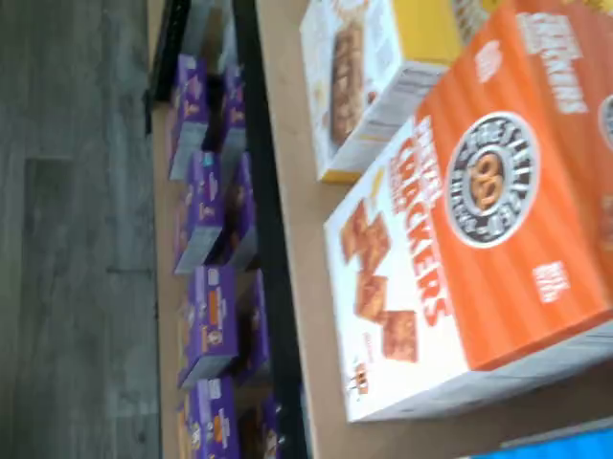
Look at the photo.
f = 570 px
Point x=48, y=234 appears at a camera distance of 107.4cm.
In the real scene, point x=109, y=275 and the orange box near x=468, y=229 are separated by 94.1cm, point to point.
The range from the camera to the orange box near x=468, y=229 is 25.3cm.
Of point x=454, y=361 and point x=260, y=383, nearest the camera position is point x=454, y=361.
Measured in 3D, the distance from point x=263, y=157 to point x=454, y=361 is 27.3cm.
Of point x=585, y=259 and point x=109, y=275, the more remote from the camera is point x=109, y=275.
From the lens, point x=72, y=181 is about 113.9cm away.
